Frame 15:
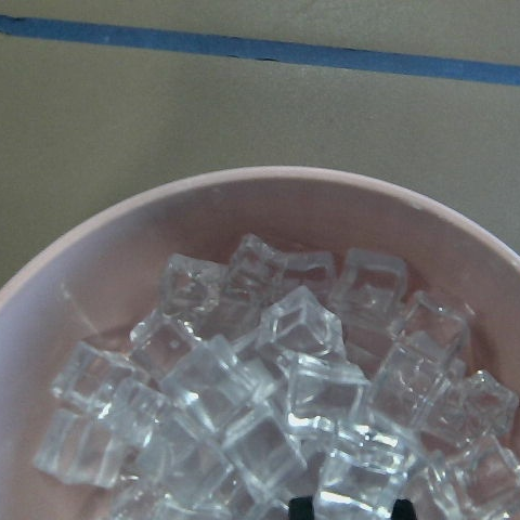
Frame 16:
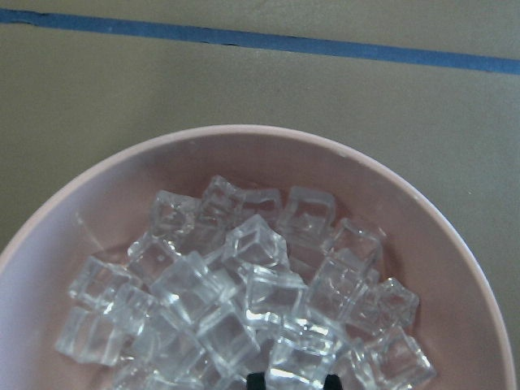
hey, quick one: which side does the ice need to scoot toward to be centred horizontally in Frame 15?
right
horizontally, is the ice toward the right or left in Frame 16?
left
